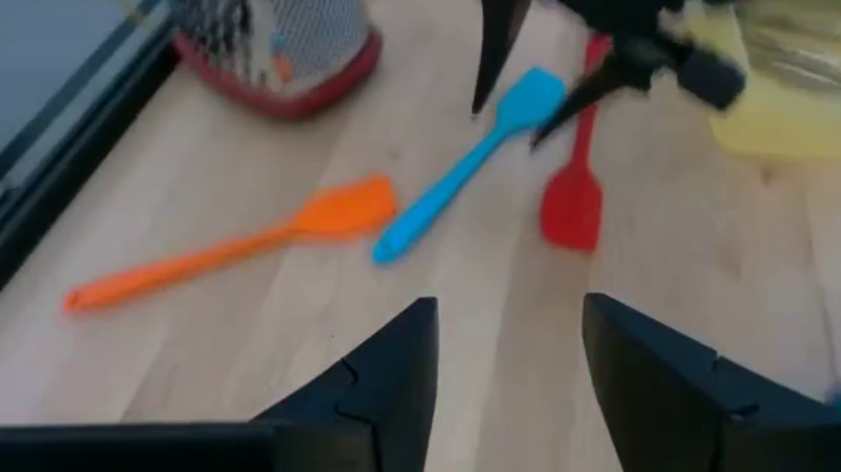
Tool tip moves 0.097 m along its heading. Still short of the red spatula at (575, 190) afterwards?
Yes.

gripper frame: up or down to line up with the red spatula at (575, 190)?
It's down.

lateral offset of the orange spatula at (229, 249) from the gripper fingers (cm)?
Close to 15.7 cm to the left.

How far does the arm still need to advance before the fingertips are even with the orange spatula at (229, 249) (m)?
That'd be 0.191 m.

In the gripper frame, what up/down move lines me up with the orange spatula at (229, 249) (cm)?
Shift 6.5 cm down.

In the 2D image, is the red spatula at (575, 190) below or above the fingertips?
The red spatula at (575, 190) appears above the fingertips in the 2D image.

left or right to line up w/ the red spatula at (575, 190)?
For the red spatula at (575, 190), it's right.

